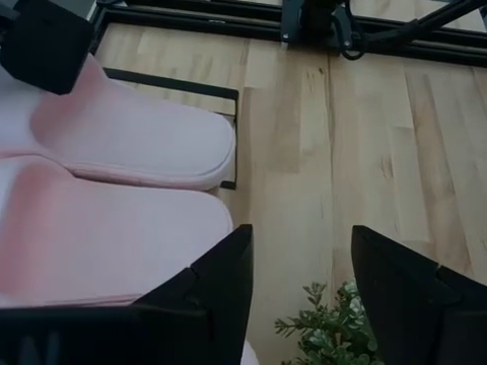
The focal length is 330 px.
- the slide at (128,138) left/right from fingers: left by 12.6 cm
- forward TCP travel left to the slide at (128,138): 16.0 cm
